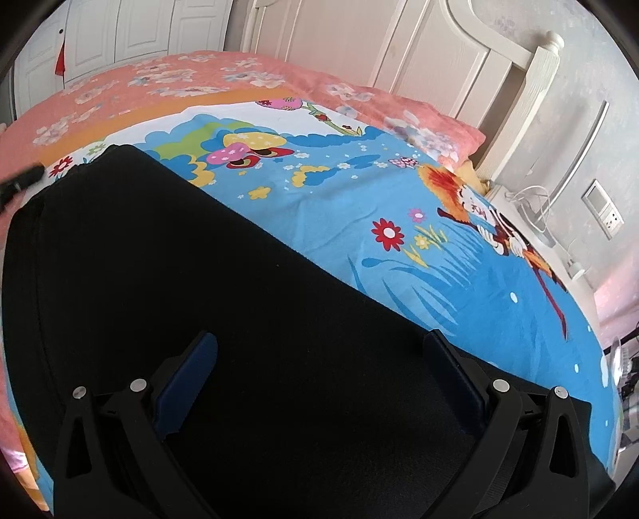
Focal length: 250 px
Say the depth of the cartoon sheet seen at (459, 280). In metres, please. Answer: ~0.195 m
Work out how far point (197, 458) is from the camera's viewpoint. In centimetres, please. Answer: ~7.1 cm
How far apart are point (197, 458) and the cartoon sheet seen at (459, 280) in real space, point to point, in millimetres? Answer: ~227 mm
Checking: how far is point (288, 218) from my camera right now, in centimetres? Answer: ~19.5 cm
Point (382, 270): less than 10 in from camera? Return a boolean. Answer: True
